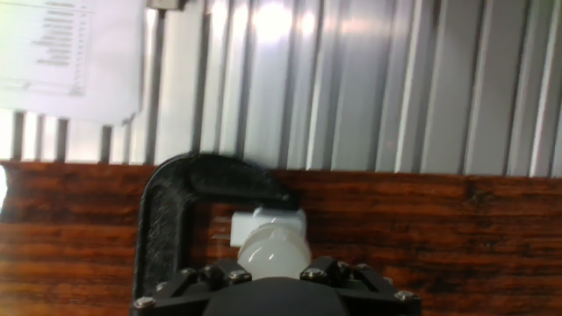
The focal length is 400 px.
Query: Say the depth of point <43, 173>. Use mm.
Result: About 354 mm
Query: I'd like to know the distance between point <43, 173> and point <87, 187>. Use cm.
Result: About 4.1 cm
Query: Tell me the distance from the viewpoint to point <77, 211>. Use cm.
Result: About 35.6 cm
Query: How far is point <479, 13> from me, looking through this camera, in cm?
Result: About 34.8 cm
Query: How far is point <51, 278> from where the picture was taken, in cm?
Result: About 35.9 cm
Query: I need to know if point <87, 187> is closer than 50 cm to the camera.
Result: Yep
